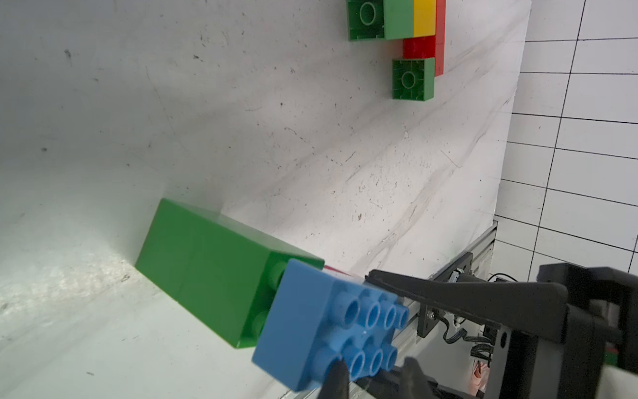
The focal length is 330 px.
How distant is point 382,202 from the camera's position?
310 mm

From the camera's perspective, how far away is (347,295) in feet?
0.34

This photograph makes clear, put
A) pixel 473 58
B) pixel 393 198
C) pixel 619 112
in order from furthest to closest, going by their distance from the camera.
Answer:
pixel 619 112
pixel 473 58
pixel 393 198

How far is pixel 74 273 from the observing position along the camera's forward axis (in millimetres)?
143

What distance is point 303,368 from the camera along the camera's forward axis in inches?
3.90

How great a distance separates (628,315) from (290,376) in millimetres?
125

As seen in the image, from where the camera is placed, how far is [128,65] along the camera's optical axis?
0.14 metres

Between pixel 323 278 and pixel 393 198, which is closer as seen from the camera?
pixel 323 278

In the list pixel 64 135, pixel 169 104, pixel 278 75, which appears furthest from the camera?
pixel 278 75

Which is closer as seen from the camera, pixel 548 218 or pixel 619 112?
pixel 619 112

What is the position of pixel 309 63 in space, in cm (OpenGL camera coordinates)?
(-0.5, 8.1, -20.7)

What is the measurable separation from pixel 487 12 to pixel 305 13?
359mm

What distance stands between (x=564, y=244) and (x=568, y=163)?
0.527 ft

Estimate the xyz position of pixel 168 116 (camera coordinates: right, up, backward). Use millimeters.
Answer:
(-65, 35, -155)

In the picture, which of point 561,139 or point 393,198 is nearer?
point 393,198

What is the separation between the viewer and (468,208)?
0.54 meters

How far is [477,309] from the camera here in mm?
126

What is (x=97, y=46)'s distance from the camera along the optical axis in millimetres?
131

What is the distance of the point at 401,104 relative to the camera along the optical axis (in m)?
0.30

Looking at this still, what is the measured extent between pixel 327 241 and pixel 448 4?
0.27 metres

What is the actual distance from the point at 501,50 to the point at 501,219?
0.37 meters

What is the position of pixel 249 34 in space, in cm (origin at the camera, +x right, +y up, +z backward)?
(-3.5, 8.0, -17.3)
